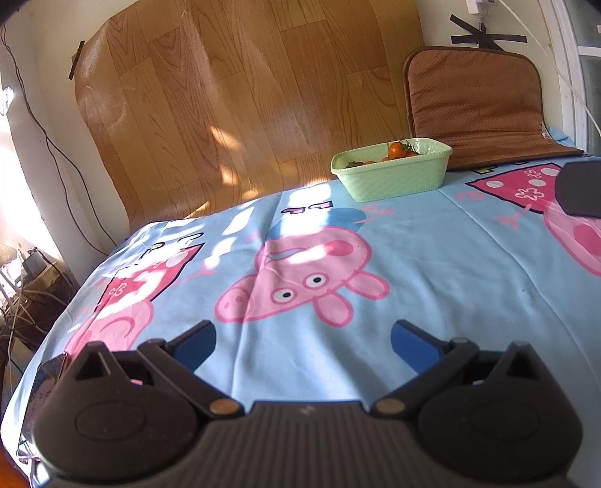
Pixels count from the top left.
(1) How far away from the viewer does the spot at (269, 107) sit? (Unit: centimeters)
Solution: 48 cm
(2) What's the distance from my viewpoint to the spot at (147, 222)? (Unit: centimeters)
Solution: 61 cm
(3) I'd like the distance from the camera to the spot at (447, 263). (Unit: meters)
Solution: 0.22 m
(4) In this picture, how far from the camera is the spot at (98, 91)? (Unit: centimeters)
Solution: 42 cm
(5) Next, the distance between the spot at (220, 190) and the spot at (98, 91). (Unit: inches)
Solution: 16 in
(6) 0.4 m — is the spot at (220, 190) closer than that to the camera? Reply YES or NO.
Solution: NO
